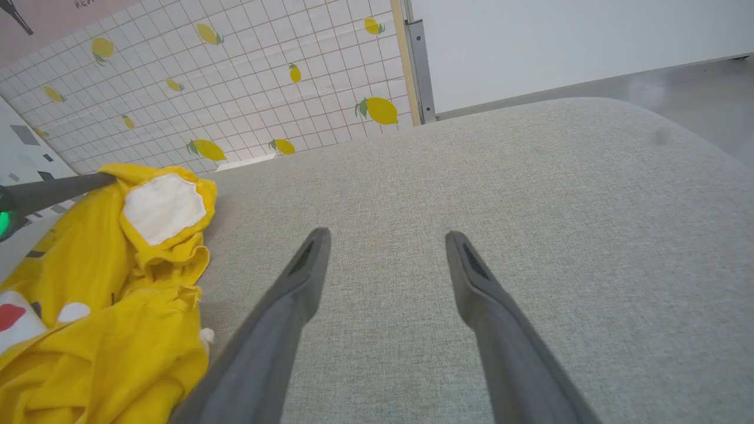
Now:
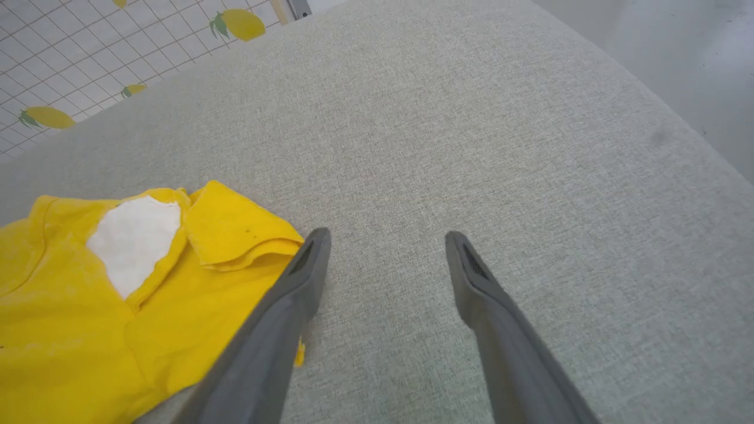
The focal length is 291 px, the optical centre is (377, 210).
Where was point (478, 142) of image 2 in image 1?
[687, 259]
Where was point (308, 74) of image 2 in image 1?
[491, 165]
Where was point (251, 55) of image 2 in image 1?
[430, 140]
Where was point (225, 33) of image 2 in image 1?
[364, 114]
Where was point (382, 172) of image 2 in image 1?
[587, 267]
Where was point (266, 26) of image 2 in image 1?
[399, 114]
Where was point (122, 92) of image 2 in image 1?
[270, 143]
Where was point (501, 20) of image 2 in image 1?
[681, 150]
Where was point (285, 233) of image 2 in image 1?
hidden
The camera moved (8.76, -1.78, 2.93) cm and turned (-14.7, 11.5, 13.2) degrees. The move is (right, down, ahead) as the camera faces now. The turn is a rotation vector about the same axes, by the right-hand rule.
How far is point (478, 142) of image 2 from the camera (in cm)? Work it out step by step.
In image 1: (687, 259)
Lens distortion: too large to triangulate
Depth ≈ 16.8 cm
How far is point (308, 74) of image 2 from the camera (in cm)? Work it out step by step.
In image 1: (491, 165)
Lens distortion: small
Without the rotation = (491, 165) rotated by (14.7, -11.5, -13.2) degrees = (412, 69)
Disparity in x = 412 - 308 = 104 px
Pixels from centre = 412 - 377 = 35 px
Depth = (focal length * move right - pixels from centre * move ahead) / disparity = (291 * 8.76 - 35 * 2.93) / 104 = (2549.16 - 102.55) / 104 = 2446.61 / 104 = 23.5 cm
